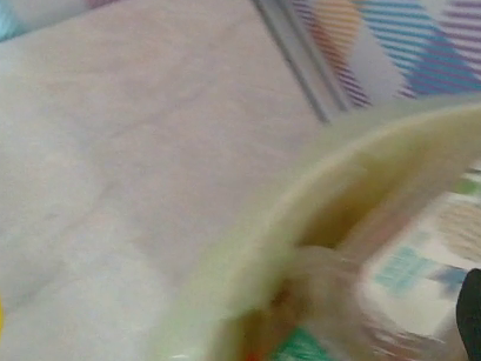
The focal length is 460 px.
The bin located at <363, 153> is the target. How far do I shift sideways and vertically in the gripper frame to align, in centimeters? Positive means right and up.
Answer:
[+5.9, -2.6]
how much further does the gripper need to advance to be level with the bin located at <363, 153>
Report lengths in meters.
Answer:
0.104
